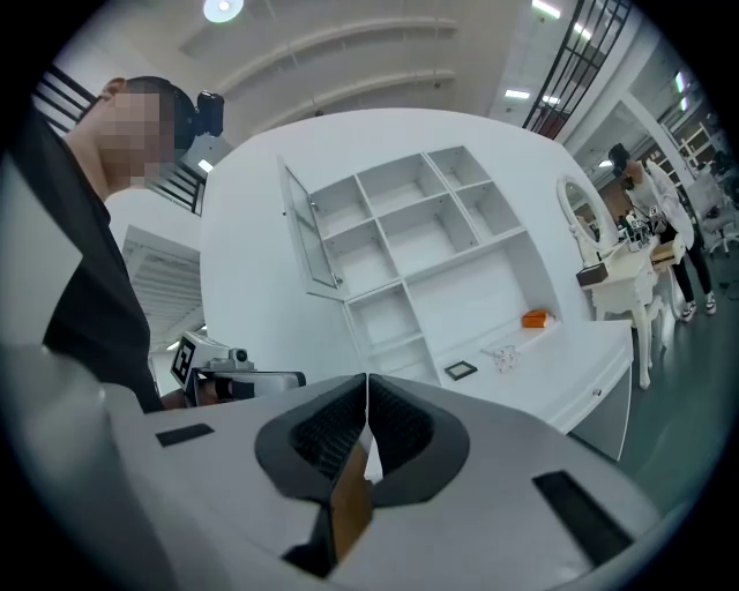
<question>which one is more distant the surface at (491,379) or the surface at (216,283)
Answer in a sentence.</question>
<answer>Given the surface at (491,379) and the surface at (216,283), the farther one from the lens is the surface at (216,283).</answer>
<question>which one is more distant the cup at (505,359) or the surface at (293,156)
Answer in a sentence.</question>
<answer>Given the cup at (505,359) and the surface at (293,156), the farther one from the lens is the surface at (293,156).</answer>
<question>which one is more distant the surface at (357,178) or the surface at (415,200)
Answer in a sentence.</question>
<answer>Given the surface at (357,178) and the surface at (415,200), the farther one from the lens is the surface at (415,200).</answer>
<question>which one is more distant the surface at (404,365) or the surface at (209,269)
Answer in a sentence.</question>
<answer>Given the surface at (404,365) and the surface at (209,269), the farther one from the lens is the surface at (209,269).</answer>
